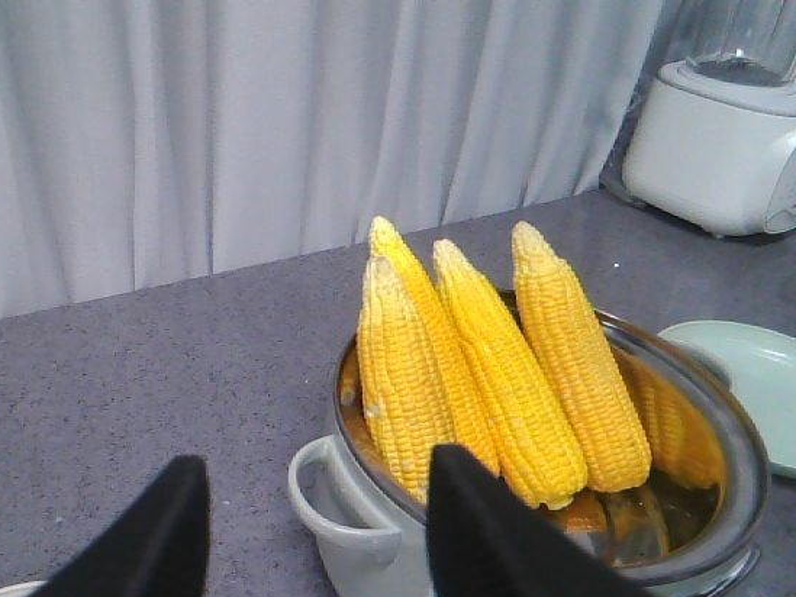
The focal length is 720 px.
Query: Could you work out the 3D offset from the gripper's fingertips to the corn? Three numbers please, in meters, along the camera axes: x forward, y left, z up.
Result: (0.318, -0.137, -0.060)
